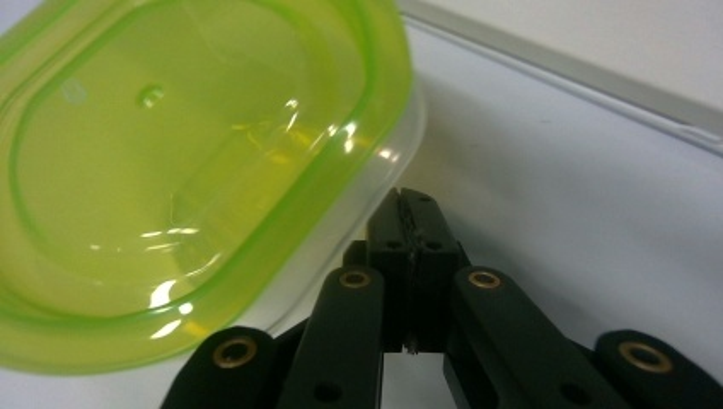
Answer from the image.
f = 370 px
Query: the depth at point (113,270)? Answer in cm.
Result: roughly 11.3 centimetres
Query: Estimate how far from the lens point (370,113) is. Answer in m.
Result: roughly 0.124 metres
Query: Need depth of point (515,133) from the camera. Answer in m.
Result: roughly 0.125 metres
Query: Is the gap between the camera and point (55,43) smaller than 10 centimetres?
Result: no
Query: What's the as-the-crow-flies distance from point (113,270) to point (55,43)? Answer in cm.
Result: roughly 14.2 centimetres
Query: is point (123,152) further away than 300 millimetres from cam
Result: no
